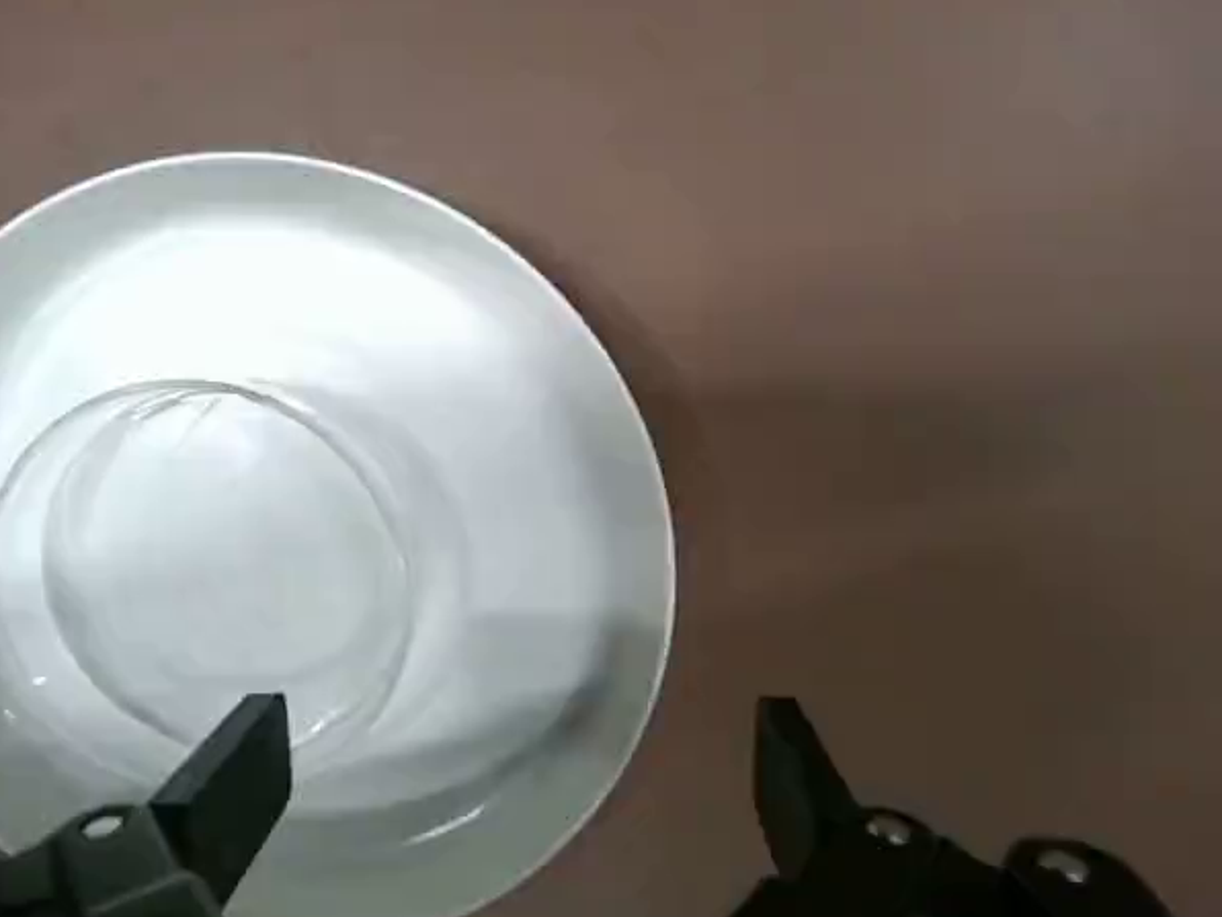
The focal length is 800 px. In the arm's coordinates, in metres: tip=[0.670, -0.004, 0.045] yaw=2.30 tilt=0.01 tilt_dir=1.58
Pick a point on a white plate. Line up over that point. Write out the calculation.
White plate: at (300, 300)
Where the gripper would land: (536, 635)
Gap right in the picture ≈ -0.054 m
Gap up in the picture ≈ 0.081 m
Picture right, in the arm's axes = (cos(yaw), sin(yaw)) = (cos(2.30), sin(2.30)) = (-0.666, 0.746)
Picture up, in the arm's axes = (-sin(yaw), cos(yaw)) = (-0.746, -0.666)
Move = gap right * picture right + gap up * picture up = -0.054 * (-0.666, 0.746) + 0.081 * (-0.746, -0.666) = (-0.024, -0.094) m
Target = tip + move = (0.670, -0.004) + (-0.024, -0.094) = (0.646, -0.098) m
Length of the move = sqrt((-0.024)^2 + (-0.094)^2) = 0.097 m
Lined up to begin with (within 0.02 m)? 0.097 >= 0.02, so no
